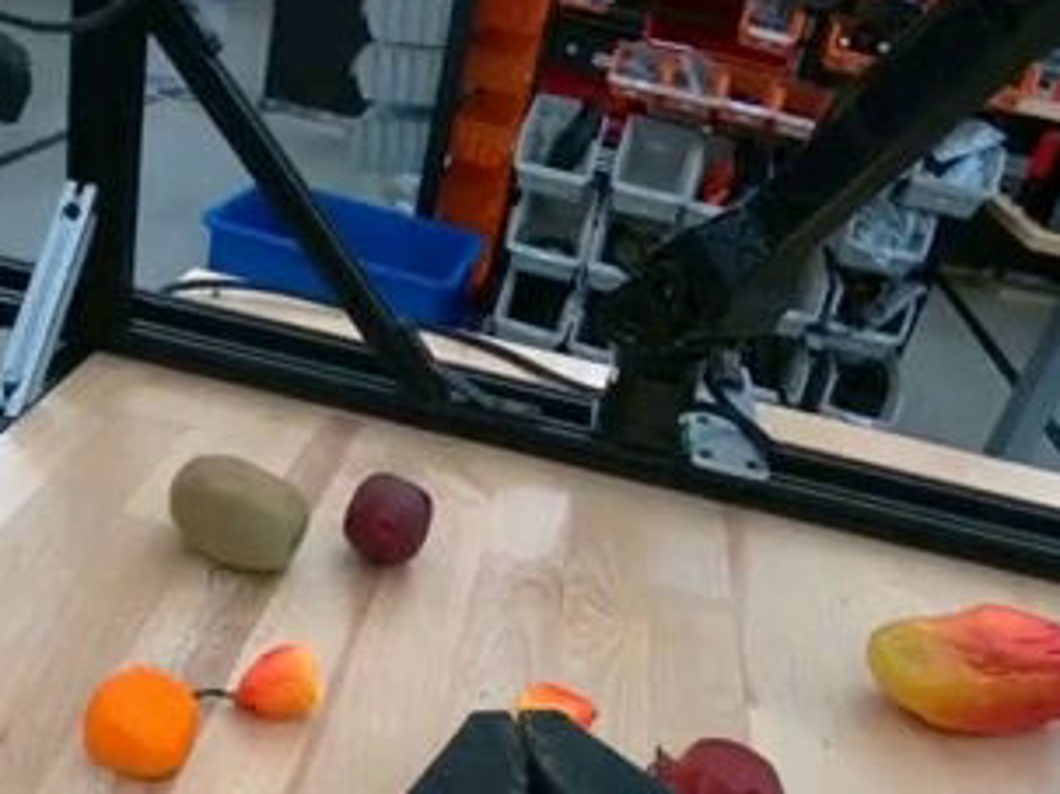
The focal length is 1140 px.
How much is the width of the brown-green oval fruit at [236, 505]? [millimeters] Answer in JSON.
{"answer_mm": 48}

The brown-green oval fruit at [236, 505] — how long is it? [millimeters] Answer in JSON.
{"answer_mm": 70}

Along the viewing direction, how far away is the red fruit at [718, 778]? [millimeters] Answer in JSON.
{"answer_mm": 441}

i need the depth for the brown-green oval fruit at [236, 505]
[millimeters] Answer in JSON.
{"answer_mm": 548}

